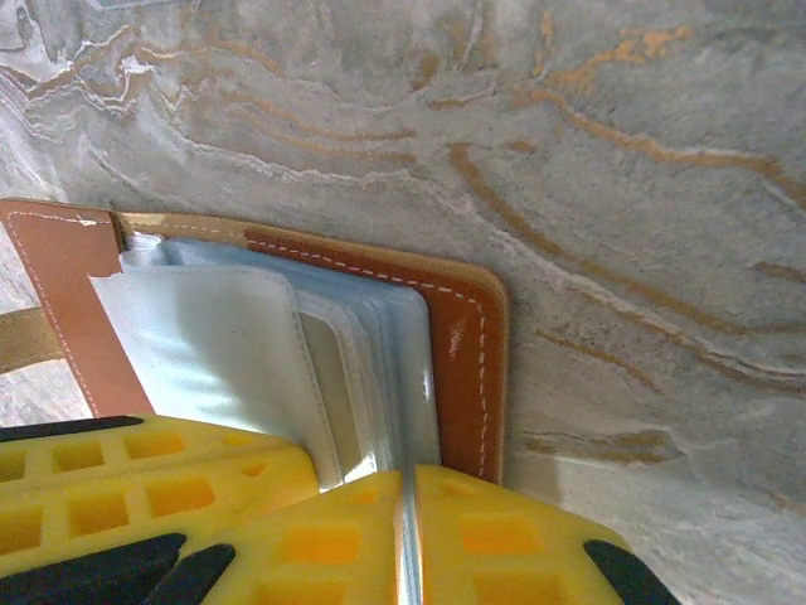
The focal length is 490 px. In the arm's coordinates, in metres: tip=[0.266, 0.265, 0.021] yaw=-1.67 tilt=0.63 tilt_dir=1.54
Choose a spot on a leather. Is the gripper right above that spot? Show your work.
Leather: pixel (66, 245)
Spot straight below the gripper: (437, 459)
Error right in the image ≈ -0.128 m
Error up in the image ≈ 0.024 m
Image right, in the arm's axes = (cos(yaw), sin(yaw)) = (cos(-1.67), sin(-1.67)) = (-0.099, -0.995)
Image up, in the arm's axes = (-sin(yaw), cos(yaw)) = (0.995, -0.099)
Move = error right · image right + error up · image up = -0.128 · (-0.099, -0.995) + 0.024 · (0.995, -0.099) = (0.037, 0.125) m
Target = tip + move = (0.266, 0.265) + (0.037, 0.125) = (0.303, 0.390) m
Distance to move = √(0.037² + 0.125²) = 0.130 m
Lined up (within 0.02 m)? 0.130 ≥ 0.02, so no
